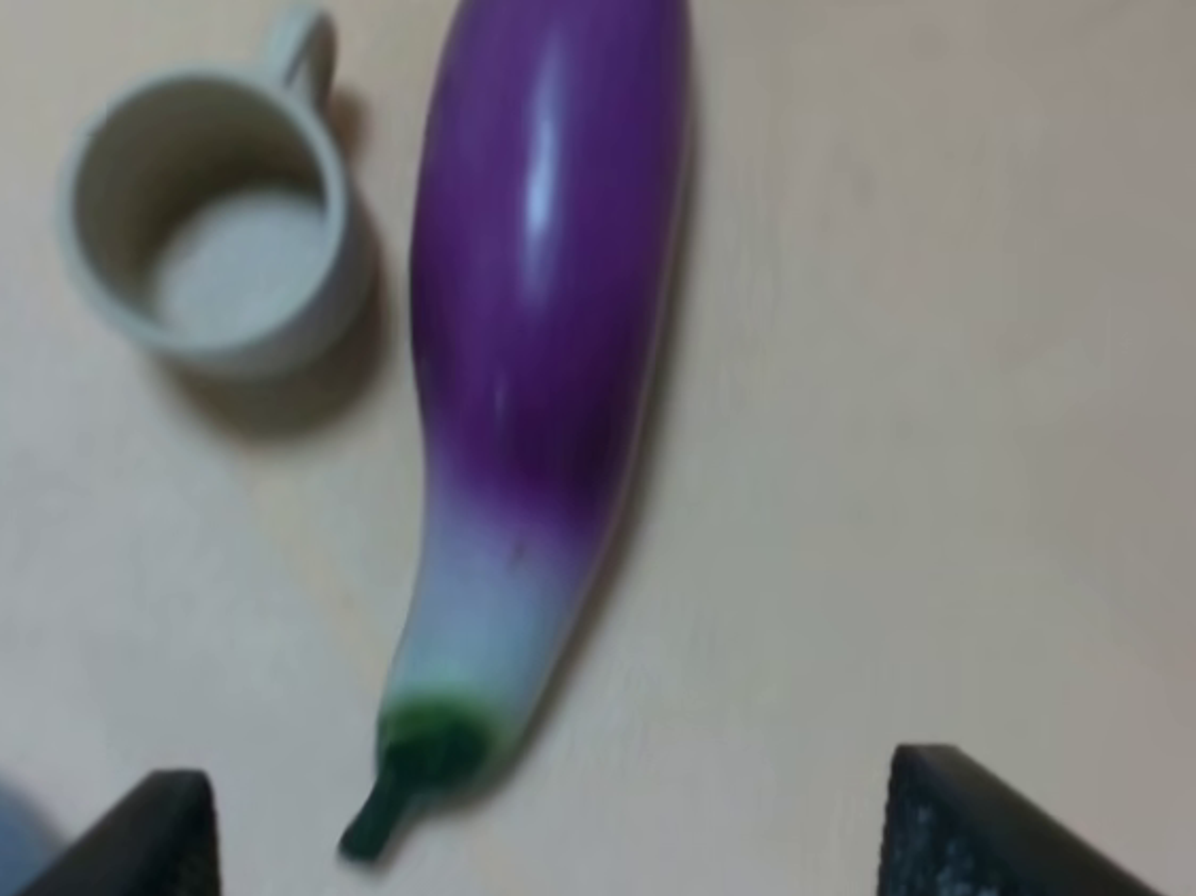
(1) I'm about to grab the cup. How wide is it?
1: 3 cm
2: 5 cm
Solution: 2
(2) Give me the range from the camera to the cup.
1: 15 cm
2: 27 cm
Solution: 2
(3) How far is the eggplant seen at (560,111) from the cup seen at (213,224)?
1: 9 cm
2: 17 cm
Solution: 1
